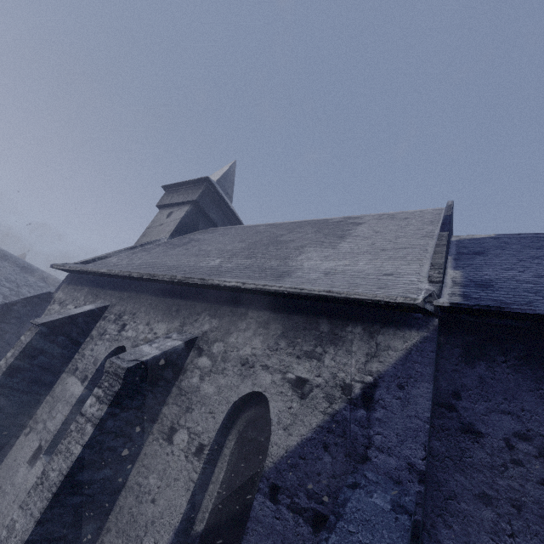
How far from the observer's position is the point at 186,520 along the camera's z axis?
4020 mm

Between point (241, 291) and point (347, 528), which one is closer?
point (347, 528)

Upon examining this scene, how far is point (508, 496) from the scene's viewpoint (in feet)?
9.46

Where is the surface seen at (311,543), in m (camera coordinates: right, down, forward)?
(0.45, 3.12, 3.13)

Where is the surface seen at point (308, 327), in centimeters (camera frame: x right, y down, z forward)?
(63, 97, 474)

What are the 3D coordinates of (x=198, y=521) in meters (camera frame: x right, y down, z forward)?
(-1.12, 3.79, 4.14)

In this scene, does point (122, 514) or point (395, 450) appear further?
point (122, 514)

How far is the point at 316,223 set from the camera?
11492mm

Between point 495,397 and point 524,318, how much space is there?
1.08 meters

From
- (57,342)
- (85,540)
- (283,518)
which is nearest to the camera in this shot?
(283,518)

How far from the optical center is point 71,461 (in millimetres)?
4051

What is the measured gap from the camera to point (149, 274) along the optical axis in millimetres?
7227

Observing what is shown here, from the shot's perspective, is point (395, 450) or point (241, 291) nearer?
point (395, 450)

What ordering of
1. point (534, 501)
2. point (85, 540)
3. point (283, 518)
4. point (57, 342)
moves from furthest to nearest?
1. point (57, 342)
2. point (85, 540)
3. point (283, 518)
4. point (534, 501)

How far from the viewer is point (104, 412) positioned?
4.36 m

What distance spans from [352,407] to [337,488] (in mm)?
931

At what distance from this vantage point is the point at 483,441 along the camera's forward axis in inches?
126

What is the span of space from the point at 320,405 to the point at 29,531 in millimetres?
4269

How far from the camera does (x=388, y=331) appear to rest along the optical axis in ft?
13.4

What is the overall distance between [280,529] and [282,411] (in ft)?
4.30

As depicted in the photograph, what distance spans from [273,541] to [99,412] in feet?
10.4

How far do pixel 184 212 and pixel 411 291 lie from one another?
14047 millimetres

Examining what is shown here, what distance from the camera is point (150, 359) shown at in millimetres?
4977
